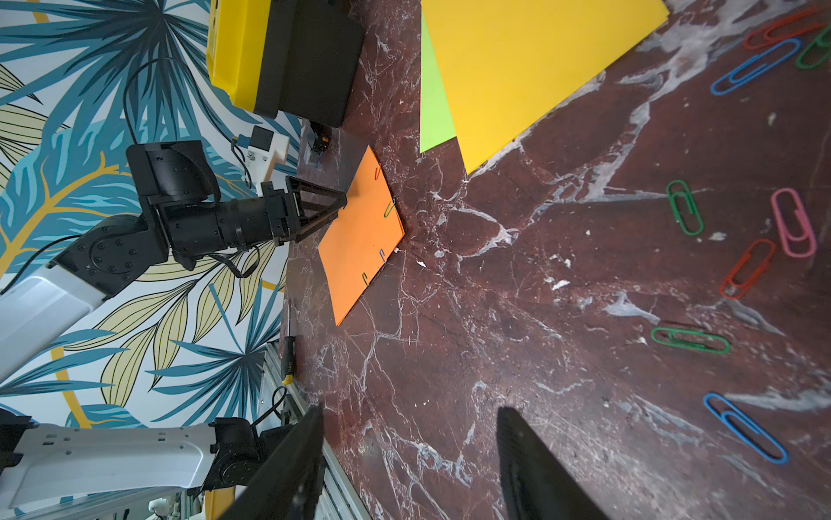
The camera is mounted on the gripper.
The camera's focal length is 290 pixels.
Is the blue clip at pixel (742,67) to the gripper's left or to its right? right
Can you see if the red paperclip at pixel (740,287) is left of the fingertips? No.
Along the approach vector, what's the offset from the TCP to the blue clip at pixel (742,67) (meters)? 0.099
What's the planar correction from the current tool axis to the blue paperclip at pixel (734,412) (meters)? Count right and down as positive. [0.149, 0.032]
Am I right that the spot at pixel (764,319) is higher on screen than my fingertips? Yes.
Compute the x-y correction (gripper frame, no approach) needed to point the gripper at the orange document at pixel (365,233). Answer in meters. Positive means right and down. [-0.062, 0.066]
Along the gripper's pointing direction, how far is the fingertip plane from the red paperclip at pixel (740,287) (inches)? 2.1
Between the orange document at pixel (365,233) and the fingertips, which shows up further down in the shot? The fingertips.
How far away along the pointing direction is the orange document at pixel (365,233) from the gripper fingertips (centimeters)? 30.9
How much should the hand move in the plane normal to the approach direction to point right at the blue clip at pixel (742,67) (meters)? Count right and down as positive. [0.157, -0.100]
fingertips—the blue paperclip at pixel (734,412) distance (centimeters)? 15.5
